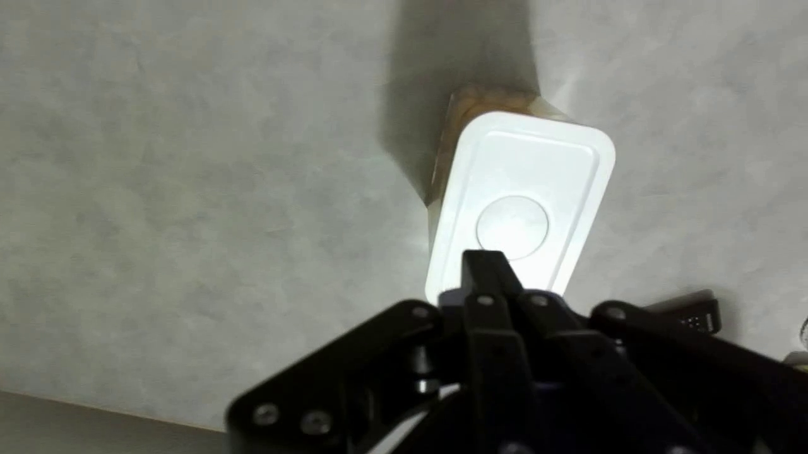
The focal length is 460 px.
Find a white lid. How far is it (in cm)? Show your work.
Position in the image: (534, 162)
Edges: (442, 199), (588, 232)
Size in the image = sqrt((588 - 442)^2 + (232 - 199)^2) = 150 px
Real size: about 10.7 cm
Depth = focal length * real size / size in the image = 460 * 10.7 / 150 = 32.8 cm
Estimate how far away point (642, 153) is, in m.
0.468
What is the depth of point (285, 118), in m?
0.465
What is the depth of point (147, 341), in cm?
60.5
